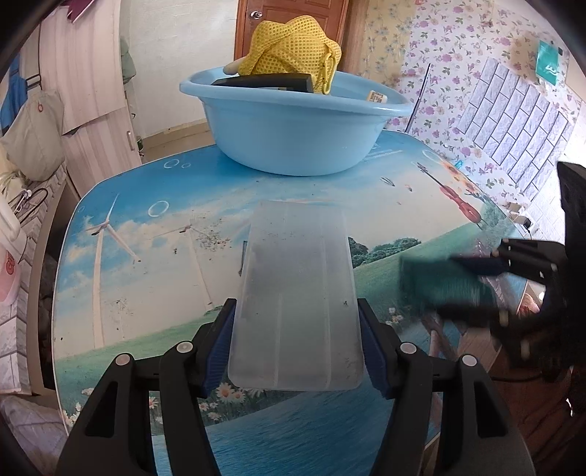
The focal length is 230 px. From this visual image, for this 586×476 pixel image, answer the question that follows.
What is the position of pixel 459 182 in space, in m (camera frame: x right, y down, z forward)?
(0.266, -0.102, 0.282)

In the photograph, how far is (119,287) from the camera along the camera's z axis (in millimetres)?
124

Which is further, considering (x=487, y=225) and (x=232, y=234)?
(x=487, y=225)

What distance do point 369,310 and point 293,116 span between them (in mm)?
134

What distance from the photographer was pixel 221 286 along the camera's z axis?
0.446 feet

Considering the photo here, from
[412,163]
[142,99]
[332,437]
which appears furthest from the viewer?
[142,99]

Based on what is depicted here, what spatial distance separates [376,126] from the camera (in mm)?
172

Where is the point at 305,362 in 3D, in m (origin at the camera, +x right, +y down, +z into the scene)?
(0.006, 0.063, 0.109)

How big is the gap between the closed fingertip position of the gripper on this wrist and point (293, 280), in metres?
0.017

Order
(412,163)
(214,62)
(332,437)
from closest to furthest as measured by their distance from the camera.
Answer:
1. (332,437)
2. (412,163)
3. (214,62)

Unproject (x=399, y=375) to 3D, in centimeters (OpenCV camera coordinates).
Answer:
(3.8, 4.7, 6.5)

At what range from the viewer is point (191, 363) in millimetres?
70

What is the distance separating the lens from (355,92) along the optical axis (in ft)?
0.854

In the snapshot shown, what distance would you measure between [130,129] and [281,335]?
1.031m

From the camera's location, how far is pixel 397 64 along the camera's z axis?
1084mm

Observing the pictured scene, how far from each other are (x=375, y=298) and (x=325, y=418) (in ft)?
0.274

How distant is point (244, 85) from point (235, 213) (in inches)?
4.19

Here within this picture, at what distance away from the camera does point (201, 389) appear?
62 millimetres

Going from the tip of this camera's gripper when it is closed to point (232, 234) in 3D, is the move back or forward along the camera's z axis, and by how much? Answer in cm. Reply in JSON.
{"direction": "forward", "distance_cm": 3.3}

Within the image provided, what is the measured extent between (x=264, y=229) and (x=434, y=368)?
142mm

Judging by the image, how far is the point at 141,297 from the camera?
0.123 metres

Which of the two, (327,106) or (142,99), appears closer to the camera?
(327,106)

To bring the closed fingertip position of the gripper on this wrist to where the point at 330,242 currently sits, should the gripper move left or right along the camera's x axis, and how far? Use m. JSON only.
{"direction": "right", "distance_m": 0.027}

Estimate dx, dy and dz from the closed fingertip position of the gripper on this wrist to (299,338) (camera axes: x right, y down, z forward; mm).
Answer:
(3, 16, -13)

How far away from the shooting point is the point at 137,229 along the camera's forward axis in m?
0.158

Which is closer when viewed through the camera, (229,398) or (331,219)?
(229,398)

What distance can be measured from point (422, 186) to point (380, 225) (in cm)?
12.0
